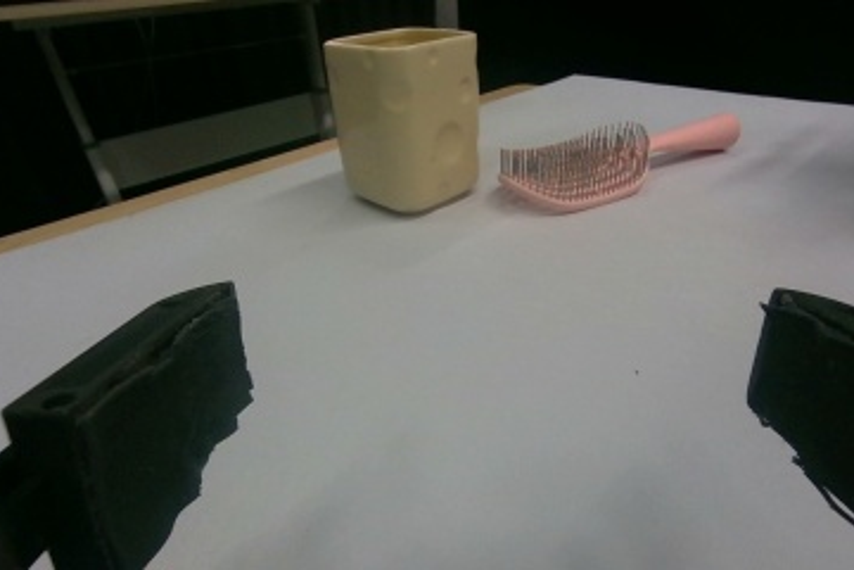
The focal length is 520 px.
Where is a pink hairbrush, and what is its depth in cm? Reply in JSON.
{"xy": [575, 174], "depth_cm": 38.2}
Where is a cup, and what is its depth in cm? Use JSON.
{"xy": [402, 72], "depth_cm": 31.2}
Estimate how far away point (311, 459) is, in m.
0.193
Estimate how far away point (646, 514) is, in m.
0.166
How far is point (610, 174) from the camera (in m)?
0.384
